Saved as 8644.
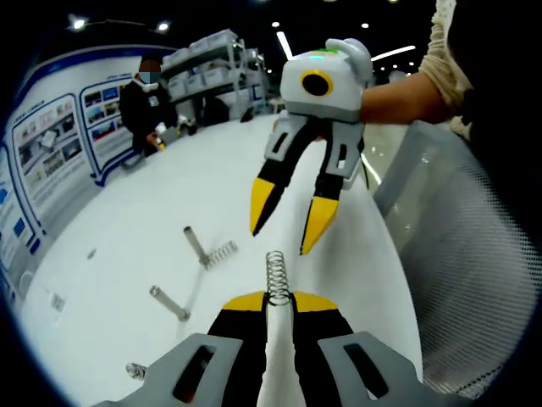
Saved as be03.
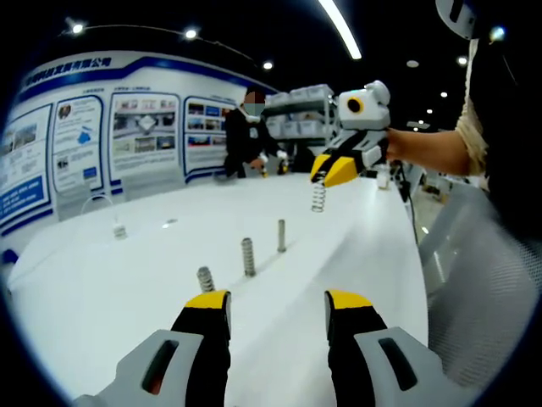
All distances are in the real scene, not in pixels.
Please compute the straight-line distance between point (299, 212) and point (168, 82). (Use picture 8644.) Measured in 3D, the distance from point (299, 212) to point (168, 82) is 3.188 meters.
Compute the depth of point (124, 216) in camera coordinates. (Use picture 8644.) The picture puts point (124, 216) at a depth of 0.361 meters.
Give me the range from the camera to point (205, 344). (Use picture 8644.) From the look of it, point (205, 344) is 0.048 meters from the camera.
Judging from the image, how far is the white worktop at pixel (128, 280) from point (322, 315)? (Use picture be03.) As the crow flies, the white worktop at pixel (128, 280) to point (322, 315) is 0.286 meters.
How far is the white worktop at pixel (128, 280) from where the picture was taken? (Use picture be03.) Measured from the camera, the white worktop at pixel (128, 280) is 0.196 meters away.
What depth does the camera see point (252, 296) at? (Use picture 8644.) The estimated depth of point (252, 296) from the camera is 0.096 meters.
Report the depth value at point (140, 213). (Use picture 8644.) From where the picture was taken, point (140, 213) is about 0.358 meters away.
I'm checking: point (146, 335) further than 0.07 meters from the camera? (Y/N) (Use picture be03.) Y
